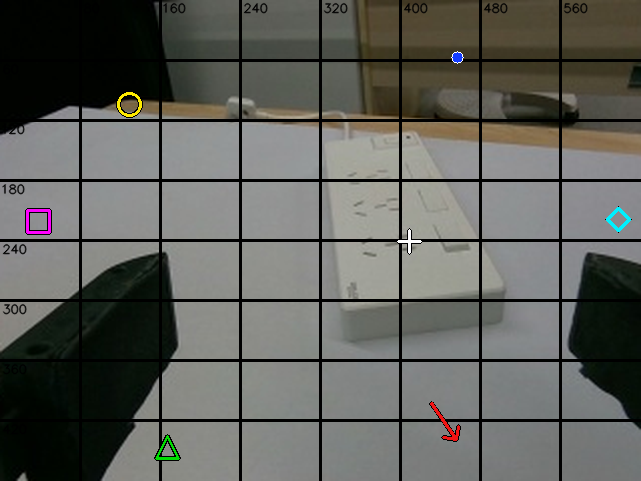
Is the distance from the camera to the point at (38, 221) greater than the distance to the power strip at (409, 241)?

yes

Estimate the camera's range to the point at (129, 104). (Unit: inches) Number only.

29

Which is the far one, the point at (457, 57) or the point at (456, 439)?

point at (457, 57)

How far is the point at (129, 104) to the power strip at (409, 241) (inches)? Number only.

25

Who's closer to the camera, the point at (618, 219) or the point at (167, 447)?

point at (167, 447)

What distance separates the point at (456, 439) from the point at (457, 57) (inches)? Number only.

56

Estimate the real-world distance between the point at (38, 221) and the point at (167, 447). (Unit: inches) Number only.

11

